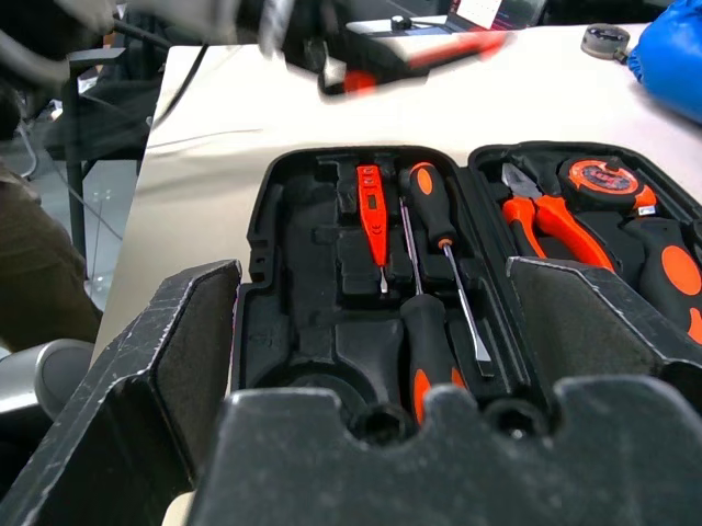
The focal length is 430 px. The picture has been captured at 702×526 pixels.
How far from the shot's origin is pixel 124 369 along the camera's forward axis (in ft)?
0.186

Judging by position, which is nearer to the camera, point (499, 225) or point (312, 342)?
point (312, 342)

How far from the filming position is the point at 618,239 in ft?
0.856

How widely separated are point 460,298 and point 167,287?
0.187 m

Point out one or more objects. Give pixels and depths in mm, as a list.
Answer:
- thin red tester (372, 209): 282 mm

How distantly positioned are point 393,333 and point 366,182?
128mm

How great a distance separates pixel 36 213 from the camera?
705 millimetres

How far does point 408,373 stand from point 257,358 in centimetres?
7.1

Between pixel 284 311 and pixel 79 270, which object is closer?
pixel 284 311

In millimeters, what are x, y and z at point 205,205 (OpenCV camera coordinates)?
(-104, -40, 320)

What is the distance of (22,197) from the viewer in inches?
26.68

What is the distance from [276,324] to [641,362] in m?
0.175

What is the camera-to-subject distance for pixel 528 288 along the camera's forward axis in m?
0.092

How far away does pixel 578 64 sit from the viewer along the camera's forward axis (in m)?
0.536

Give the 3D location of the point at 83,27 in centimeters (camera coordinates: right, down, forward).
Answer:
(-15.7, -13.8, 25.7)

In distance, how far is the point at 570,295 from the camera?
76 millimetres

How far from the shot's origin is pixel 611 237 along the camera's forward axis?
26.2cm

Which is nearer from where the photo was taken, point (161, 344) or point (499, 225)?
point (161, 344)
